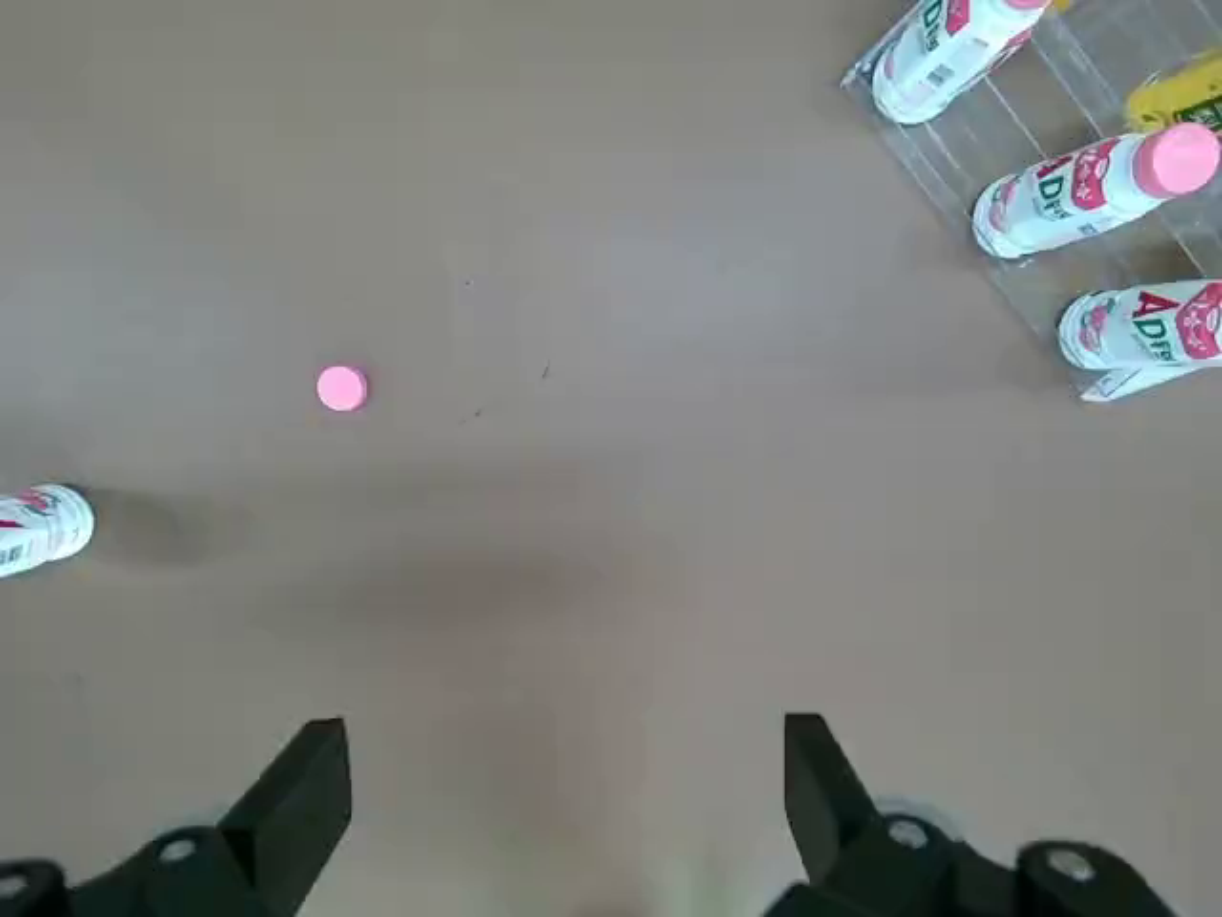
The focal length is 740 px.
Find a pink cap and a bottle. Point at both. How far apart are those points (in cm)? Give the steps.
Pink cap: at (340, 392), depth ≈ 63.1 cm
Bottle: at (39, 530), depth ≈ 59.1 cm
Difference in the image plane ≈ 25.6 cm
Depth difference = 63.1 − 59.1 = 4.0 cm
Straight-line distance = √(difference in the image plane² + depth difference²) = √(25.6² + 4.0²) = 25.9 cm
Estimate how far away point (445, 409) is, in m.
0.64
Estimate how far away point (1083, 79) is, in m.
0.59
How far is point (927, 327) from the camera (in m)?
0.63
